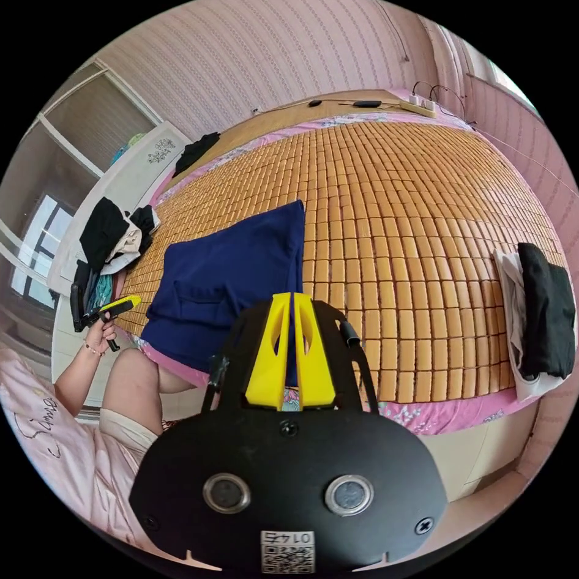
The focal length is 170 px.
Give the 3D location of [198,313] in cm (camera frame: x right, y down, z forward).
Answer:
(-19.6, 5.0, 33.7)

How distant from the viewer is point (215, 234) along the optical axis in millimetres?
427

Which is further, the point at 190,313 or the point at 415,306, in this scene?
the point at 190,313

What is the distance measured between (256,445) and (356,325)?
211mm

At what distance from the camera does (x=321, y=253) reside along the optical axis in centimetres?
28.3

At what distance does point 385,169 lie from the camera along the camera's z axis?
30.7 cm

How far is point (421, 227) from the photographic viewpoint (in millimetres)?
231

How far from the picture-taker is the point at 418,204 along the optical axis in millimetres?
246

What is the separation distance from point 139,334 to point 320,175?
0.719m

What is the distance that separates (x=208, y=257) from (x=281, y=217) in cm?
21.0

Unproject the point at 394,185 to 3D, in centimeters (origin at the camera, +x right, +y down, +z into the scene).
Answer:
(22.0, -21.9, 28.3)

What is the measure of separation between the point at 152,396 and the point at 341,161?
2.898 feet

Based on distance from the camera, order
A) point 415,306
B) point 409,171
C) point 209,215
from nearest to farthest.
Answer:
point 415,306, point 409,171, point 209,215

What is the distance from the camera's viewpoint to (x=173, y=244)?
46.4cm

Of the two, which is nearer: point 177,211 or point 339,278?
point 339,278

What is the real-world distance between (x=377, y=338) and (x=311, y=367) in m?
0.177

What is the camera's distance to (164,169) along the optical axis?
3.680ft

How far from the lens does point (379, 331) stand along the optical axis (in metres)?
0.207

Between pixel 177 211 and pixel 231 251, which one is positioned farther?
pixel 177 211

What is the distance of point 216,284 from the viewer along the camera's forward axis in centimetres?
34.6

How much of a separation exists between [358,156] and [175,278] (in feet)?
1.962

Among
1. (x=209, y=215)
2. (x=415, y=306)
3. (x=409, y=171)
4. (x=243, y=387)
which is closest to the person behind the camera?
(x=243, y=387)

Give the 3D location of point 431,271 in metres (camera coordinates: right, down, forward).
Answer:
(0.211, -0.028, 0.203)
